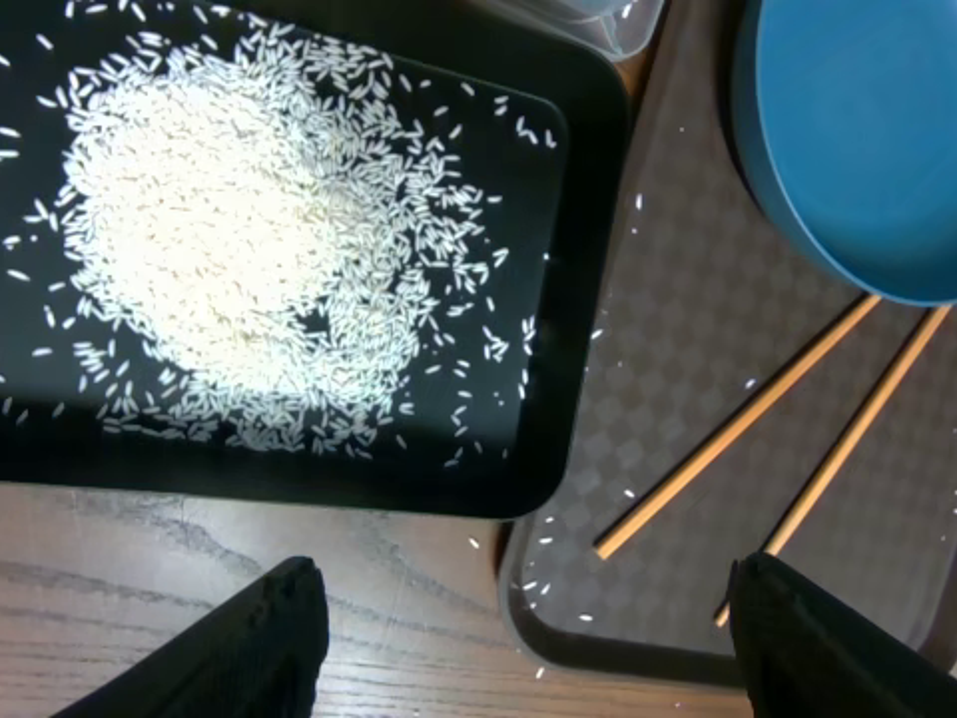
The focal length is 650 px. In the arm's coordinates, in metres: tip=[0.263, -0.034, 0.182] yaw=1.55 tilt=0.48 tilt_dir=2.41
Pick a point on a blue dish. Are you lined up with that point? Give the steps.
Blue dish: pixel (920, 102)
Going straight down, the gripper lands at: (376, 397)
Offset right in the image ~ 0.283 m
Offset up in the image ~ 0.147 m
Image right, in the arm's axes = (cos(yaw), sin(yaw)) = (cos(1.55), sin(1.55)) = (0.021, 1.000)
Image up, in the arm's axes = (-sin(yaw), cos(yaw)) = (-1.000, 0.021)
Move = offset right * image right + offset up * image up = 0.283 * (0.021, 1.000) + 0.147 * (-1.000, 0.021) = (-0.141, 0.286) m
Target = tip + move = (0.263, -0.034) + (-0.141, 0.286) = (0.122, 0.252) m
Distance to move = sqrt((-0.141)**2 + 0.286**2) = 0.319 m
Lined up (within 0.02 m)? 0.319 >= 0.02, so no
